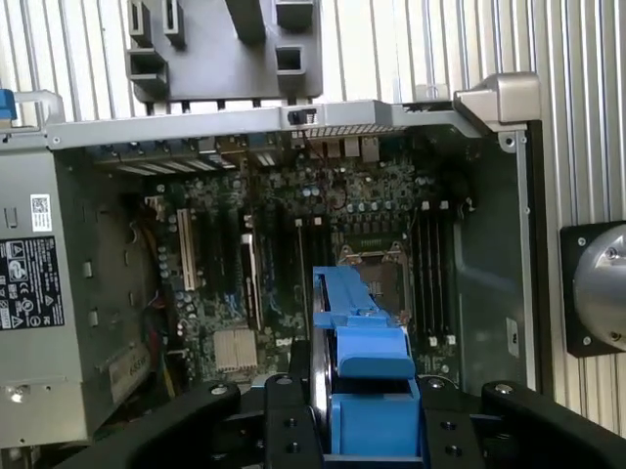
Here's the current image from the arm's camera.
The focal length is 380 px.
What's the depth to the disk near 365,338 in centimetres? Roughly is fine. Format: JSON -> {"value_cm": 10}
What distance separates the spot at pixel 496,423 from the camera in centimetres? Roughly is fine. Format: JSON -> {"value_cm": 10}
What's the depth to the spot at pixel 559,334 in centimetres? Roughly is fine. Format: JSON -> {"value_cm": 46}
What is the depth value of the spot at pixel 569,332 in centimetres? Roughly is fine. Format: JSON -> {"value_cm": 46}
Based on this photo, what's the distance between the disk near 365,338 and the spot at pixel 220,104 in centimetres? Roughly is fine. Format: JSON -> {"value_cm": 38}
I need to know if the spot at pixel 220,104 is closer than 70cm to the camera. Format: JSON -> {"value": true}
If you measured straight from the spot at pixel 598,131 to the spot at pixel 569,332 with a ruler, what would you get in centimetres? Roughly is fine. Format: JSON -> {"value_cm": 24}
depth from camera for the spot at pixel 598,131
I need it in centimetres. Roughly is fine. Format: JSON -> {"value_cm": 44}
